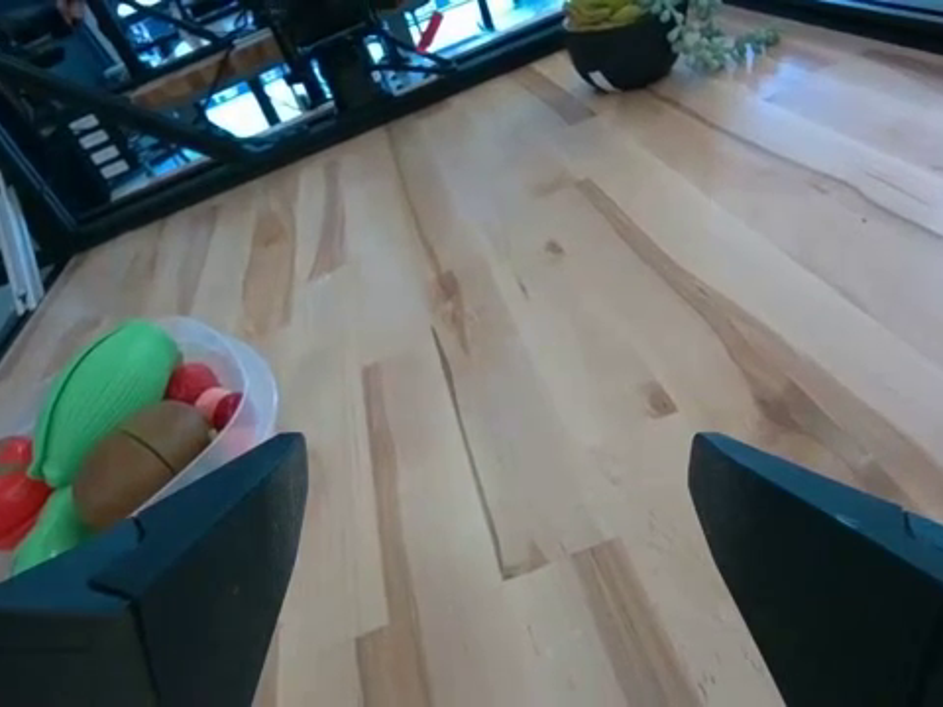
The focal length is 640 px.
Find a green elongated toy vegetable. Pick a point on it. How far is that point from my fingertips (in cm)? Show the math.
Where the fingertips would meet: at (519, 463), depth ≈ 10.9 cm
Green elongated toy vegetable: at (112, 380), depth ≈ 30.5 cm
Ahead = object depth − fingertip depth = 30.5 − 10.9 = 19.6 cm
Right of the fingertips ≈ -17.6 cm
Down from the fingertips ≈ -0.6 cm
Straight-line distance = √(ahead² + right² + down²) = √(19.6² + (-17.6)² + (-0.6)²) = 26.3 cm
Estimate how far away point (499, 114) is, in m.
0.58
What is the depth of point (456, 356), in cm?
33.0
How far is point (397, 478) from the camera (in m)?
0.28
